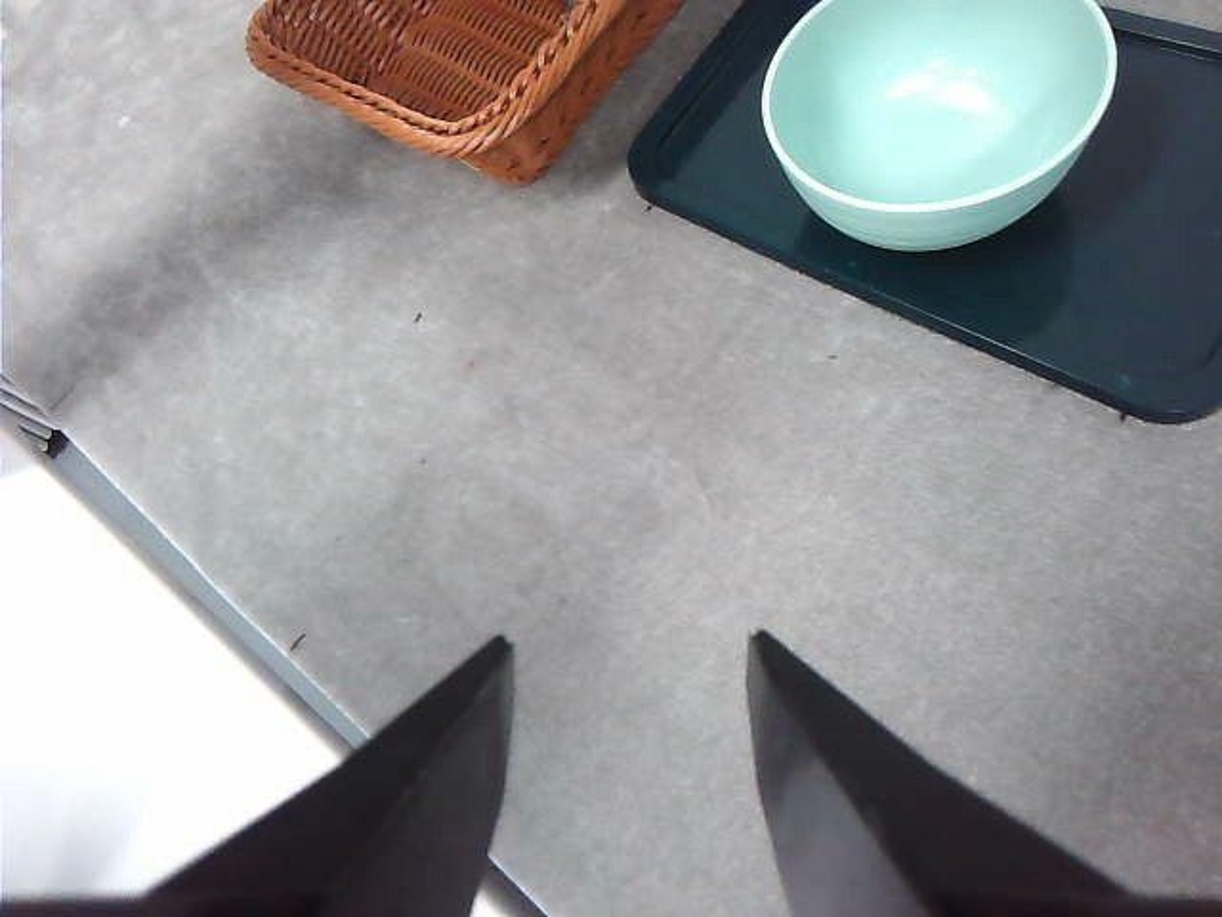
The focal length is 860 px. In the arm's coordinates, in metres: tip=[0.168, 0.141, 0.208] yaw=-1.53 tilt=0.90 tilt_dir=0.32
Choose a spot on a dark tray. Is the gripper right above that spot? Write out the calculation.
Dark tray: pixel (1096, 295)
Where the gripper would land: (814, 804)
Gap right in the picture ≈ 0.120 m
Gap up in the picture ≈ 0.169 m
Picture right, in the arm's axes = (cos(yaw), sin(yaw)) = (cos(-1.53), sin(-1.53)) = (0.041, -0.999)
Picture up, in the arm's axes = (-sin(yaw), cos(yaw)) = (0.999, 0.041)
Move = gap right · picture right + gap up · picture up = 0.120 · (0.041, -0.999) + 0.169 · (0.999, 0.041) = (0.174, -0.113) m
Target = tip + move = (0.168, 0.141) + (0.174, -0.113) = (0.342, 0.028) m
Distance to move = √(0.174² + (-0.113)²) = 0.207 m
Lined up (within 0.02 m)? 0.207 ≥ 0.02, so no
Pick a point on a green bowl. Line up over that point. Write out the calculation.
Green bowl: pixel (927, 119)
Where the gripper would land: (814, 804)
Gap right in the picture ≈ 0.075 m
Gap up in the picture ≈ 0.265 m
Picture right, in the arm's axes = (cos(yaw), sin(yaw)) = (cos(-1.53), sin(-1.53)) = (0.041, -0.999)
Picture up, in the arm's axes = (-sin(yaw), cos(yaw)) = (0.999, 0.041)
Move = gap right · picture right + gap up · picture up = 0.075 · (0.041, -0.999) + 0.265 · (0.999, 0.041) = (0.268, -0.064) m
Target = tip + move = (0.168, 0.141) + (0.268, -0.064) = (0.436, 0.077) m
Distance to move = √(0.268² + (-0.064)²) = 0.276 m
Lined up to begin with (within 0.02 m)? 0.276 ≥ 0.02, so no
